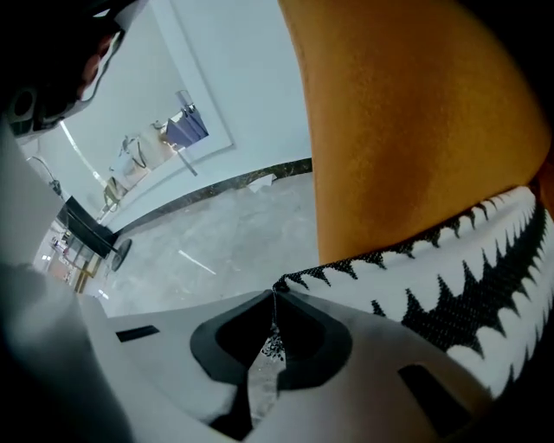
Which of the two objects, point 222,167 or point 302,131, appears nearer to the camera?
point 302,131

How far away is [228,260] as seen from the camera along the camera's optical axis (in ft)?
1.92

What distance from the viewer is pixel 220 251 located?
0.62m

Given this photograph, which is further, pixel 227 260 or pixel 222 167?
pixel 222 167

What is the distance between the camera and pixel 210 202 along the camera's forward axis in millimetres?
879

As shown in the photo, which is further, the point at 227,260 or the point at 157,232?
the point at 157,232

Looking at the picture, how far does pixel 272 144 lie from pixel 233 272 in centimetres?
69.8

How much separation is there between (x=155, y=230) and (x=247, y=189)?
887 mm

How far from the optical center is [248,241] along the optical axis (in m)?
0.63

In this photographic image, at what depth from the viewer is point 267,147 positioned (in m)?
0.69

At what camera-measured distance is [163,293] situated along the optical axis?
52.4cm

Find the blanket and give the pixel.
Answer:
(467, 293)

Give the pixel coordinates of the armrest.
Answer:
[408, 121]

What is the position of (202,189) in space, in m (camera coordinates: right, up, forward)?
(-0.543, 0.237, 0.859)

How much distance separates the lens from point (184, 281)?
1.814 ft

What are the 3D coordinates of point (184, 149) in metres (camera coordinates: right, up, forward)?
(-0.550, 0.433, 0.626)

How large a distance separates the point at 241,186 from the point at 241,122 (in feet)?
1.37

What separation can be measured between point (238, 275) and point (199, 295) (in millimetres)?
215

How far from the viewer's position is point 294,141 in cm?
67.4
